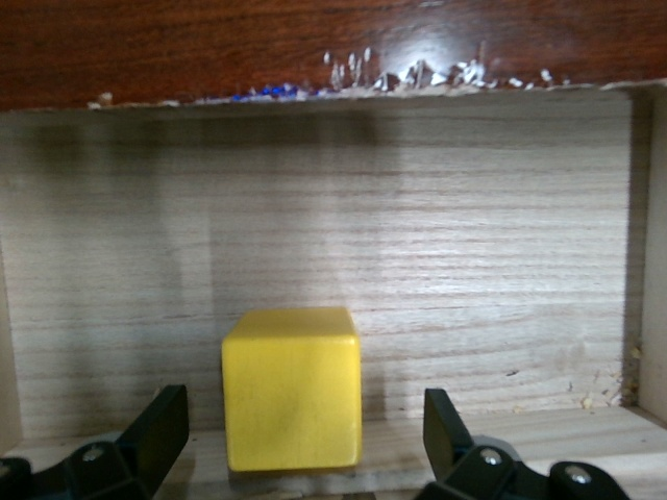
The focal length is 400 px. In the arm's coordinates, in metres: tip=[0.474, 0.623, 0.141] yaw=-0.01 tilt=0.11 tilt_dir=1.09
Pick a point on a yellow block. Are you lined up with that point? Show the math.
Yellow block: at (292, 389)
Going straight down, the gripper lands at: (309, 398)
Offset right in the image ~ -0.006 m
Offset up in the image ~ 0.008 m
Image right, in the arm's axes = (cos(yaw), sin(yaw)) = (cos(-0.01), sin(-0.01)) = (1.000, -0.010)
Image up, in the arm's axes = (-sin(yaw), cos(yaw)) = (0.010, 1.000)
Move = offset right * image right + offset up * image up = -0.006 * (1.000, -0.010) + 0.008 * (0.010, 1.000) = (-0.006, 0.008) m
New position = tip + move = (0.474, 0.623) + (-0.006, 0.008) = (0.468, 0.631) m
Distance to move = sqrt((-0.006)**2 + 0.008**2) = 0.010 m
Lined up (within 0.02 m)? 0.010 < 0.02, so yes
